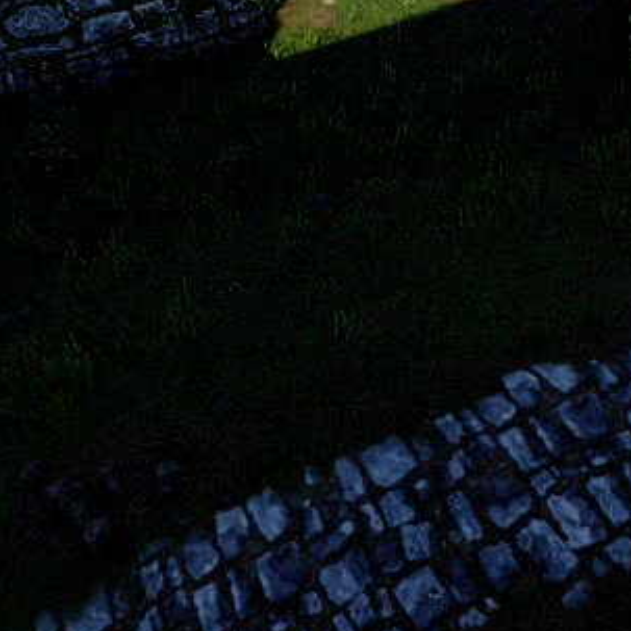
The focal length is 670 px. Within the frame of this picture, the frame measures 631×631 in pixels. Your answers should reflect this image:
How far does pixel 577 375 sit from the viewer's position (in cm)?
621

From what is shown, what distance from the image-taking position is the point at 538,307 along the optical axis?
24.0ft

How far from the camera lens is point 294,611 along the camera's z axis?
5624mm

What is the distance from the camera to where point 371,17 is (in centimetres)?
1477

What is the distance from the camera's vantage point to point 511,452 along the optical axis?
5.91m

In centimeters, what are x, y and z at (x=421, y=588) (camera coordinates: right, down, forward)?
(75, 195, 552)

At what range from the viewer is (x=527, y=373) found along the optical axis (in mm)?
6320

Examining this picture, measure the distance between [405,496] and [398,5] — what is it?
12.8 meters

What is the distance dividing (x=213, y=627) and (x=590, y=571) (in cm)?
284

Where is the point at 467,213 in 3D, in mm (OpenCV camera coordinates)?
(2280, -1643, 10261)

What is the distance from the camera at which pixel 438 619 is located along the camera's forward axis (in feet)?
17.7

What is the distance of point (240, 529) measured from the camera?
19.7 feet

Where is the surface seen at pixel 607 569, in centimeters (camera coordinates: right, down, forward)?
(203, 171, 535)

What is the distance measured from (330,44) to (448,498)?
1133 centimetres

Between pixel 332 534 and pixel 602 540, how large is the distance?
6.60 feet

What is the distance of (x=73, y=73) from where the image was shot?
13449mm
